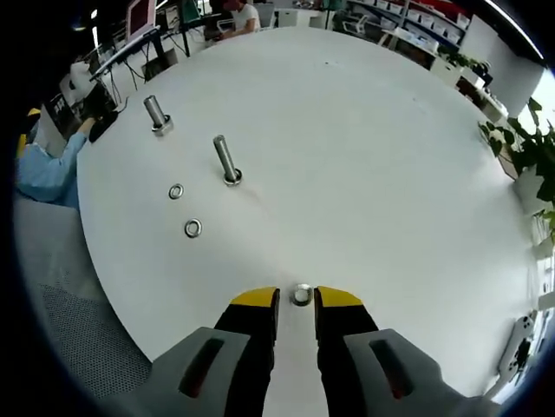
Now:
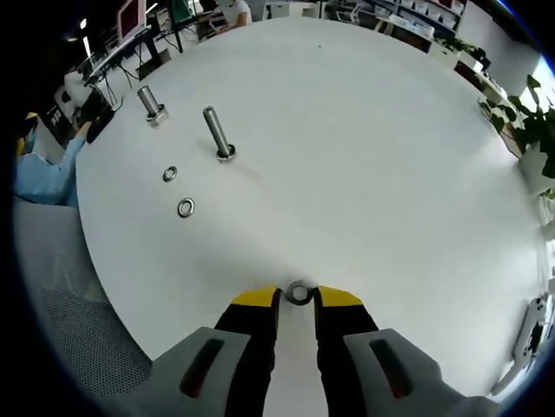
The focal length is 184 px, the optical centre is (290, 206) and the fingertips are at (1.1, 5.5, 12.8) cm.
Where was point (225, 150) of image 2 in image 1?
[232, 175]
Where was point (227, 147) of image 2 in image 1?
[234, 172]
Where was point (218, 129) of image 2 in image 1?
[227, 156]
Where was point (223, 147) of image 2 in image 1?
[230, 172]
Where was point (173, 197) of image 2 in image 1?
[179, 216]
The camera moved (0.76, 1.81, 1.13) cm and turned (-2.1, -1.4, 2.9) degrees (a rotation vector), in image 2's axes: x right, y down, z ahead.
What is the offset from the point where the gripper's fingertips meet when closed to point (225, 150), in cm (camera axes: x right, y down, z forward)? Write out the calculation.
Same point in image 1: (232, 175)
Lens distortion: too large to triangulate
Depth by eye ~ 15.8 cm
Right of the camera ~ -6.0 cm
Down from the camera ~ -5.2 cm
Offset = (right, down, depth) - fingertips = (-6.0, -5.2, 15.8) - (1.1, 5.5, 12.8) = (-7.1, -10.7, 3.0) cm
Would closing now pinch that exact spot? no
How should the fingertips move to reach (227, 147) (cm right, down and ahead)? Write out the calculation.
Same point in image 1: (234, 172)
Lens distortion: too large to triangulate
Depth by eye ~ 15.8 cm
Right of the camera ~ -5.9 cm
Down from the camera ~ -5.6 cm
Offset = (right, down, depth) - fingertips = (-5.9, -5.6, 15.8) - (1.1, 5.5, 12.8) = (-7.0, -11.1, 3.0) cm
Would closing now pinch that exact spot? no
